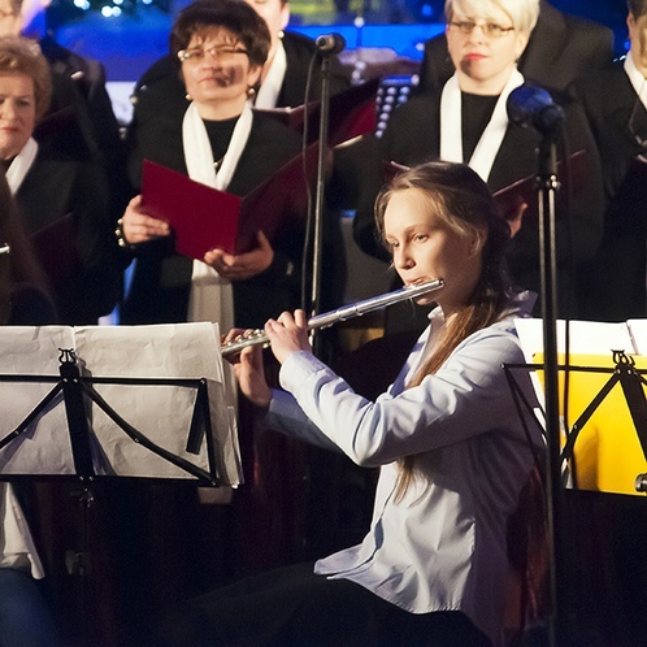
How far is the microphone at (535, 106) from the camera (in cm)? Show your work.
Edges: (508, 97), (563, 120)
Real size across the line of sight ≈ 10.3 cm
Size in the image = √((563 − 508)² + (120 − 97)²) = 60 px
Focal length ≈ 2730 px
Depth = focal length × real size / size in the image = 2730 × 10.3 / 60 = 468.7 cm
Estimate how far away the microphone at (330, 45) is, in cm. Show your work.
Edges: (315, 44), (345, 44)
Real size across the line of sight ≈ 7.2 cm
Size in the image = 345 − 315 = 30 px
Depth = focal length × real size / size in the image = 2730 × 7.2 / 30 = 655.2 cm
